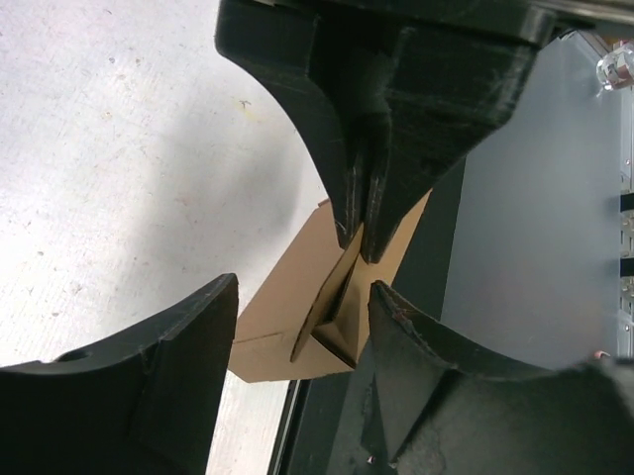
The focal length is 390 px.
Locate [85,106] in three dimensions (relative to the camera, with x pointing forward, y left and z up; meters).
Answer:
(0.264, 0.157, 0.093)

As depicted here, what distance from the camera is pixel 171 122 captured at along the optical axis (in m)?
0.292

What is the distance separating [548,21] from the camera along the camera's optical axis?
0.219 feet

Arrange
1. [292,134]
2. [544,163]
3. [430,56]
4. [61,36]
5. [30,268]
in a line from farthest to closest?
1. [544,163]
2. [292,134]
3. [61,36]
4. [30,268]
5. [430,56]

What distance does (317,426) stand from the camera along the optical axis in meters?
0.312

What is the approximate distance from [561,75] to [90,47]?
659 millimetres

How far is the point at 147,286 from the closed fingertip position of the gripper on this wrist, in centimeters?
16.3

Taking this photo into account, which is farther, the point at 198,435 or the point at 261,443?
the point at 261,443

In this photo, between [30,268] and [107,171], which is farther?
[107,171]

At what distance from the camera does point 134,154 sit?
27.6 cm

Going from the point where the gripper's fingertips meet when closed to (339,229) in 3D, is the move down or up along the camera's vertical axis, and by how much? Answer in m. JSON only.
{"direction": "up", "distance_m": 0.023}

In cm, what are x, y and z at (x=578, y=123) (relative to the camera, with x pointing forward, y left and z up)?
(61.8, -42.2, 19.1)

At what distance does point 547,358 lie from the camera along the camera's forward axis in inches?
19.27

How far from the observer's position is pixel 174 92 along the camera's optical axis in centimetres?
29.7

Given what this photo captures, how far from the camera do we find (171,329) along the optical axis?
0.092m

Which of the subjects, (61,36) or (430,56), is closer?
(430,56)

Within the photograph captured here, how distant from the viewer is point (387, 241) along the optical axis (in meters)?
0.166

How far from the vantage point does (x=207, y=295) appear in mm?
120

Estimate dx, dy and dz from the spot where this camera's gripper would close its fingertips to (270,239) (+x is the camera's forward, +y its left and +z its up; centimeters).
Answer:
(17.0, 3.1, 1.9)

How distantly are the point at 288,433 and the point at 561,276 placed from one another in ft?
1.432

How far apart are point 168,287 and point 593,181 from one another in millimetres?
662

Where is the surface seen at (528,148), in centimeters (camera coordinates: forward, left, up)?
(53.1, -29.3, 12.8)

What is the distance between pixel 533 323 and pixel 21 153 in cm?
54.2

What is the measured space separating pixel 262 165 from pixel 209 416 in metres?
0.240

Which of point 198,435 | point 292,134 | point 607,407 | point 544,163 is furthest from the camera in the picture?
point 544,163

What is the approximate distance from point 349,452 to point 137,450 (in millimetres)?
292

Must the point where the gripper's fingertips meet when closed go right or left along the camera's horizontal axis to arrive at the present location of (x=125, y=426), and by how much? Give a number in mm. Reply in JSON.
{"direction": "left", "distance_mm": 27}
